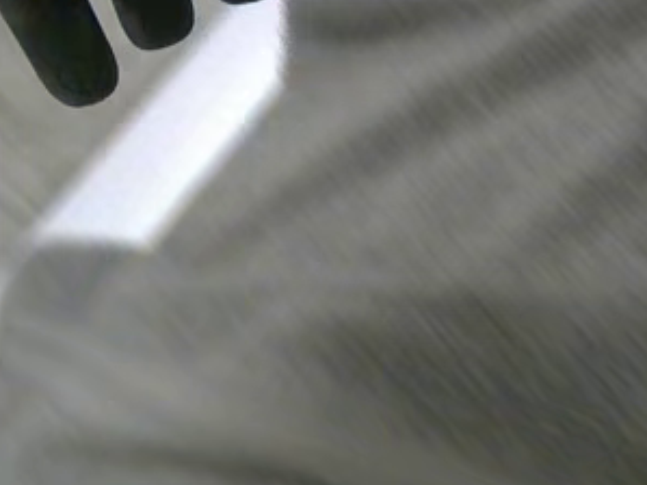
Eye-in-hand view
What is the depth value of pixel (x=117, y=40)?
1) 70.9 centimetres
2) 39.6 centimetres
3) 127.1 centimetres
1) 70.9 centimetres

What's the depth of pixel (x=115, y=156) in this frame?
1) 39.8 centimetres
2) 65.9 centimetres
2) 65.9 centimetres

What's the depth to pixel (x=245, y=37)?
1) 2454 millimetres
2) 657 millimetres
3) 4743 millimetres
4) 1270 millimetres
2) 657 millimetres

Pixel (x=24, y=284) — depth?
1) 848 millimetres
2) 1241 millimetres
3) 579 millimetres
3) 579 millimetres

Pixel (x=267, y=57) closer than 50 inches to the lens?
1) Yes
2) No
1) Yes

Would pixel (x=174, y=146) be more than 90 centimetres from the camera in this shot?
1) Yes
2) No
2) No

